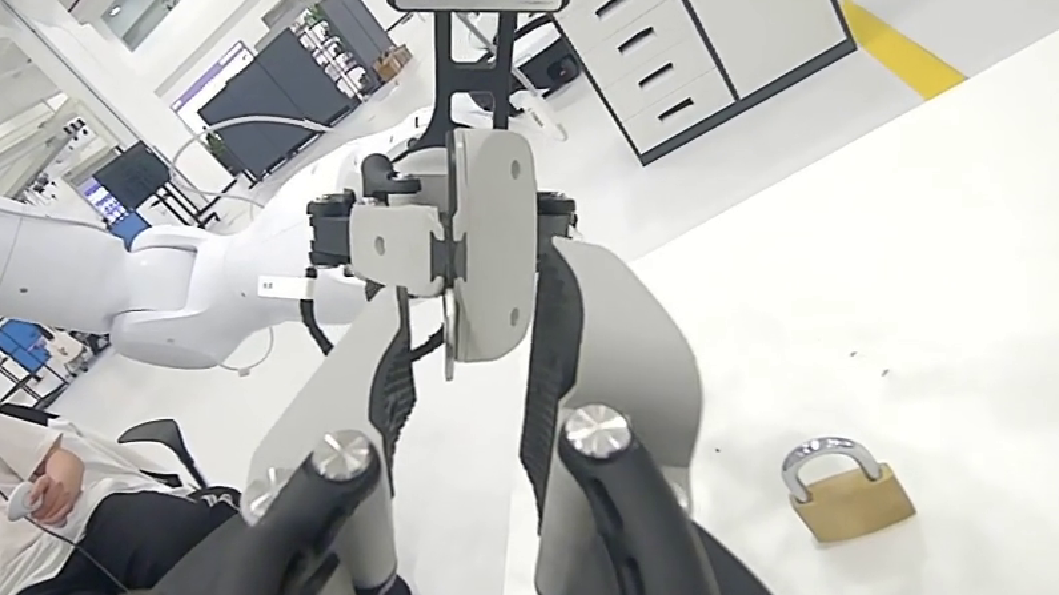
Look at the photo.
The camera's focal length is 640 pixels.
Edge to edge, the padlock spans 4.5 cm.
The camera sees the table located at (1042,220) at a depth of 33.2 cm.
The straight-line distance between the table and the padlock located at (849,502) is 20.1 cm.
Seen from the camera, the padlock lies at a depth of 27.9 cm.
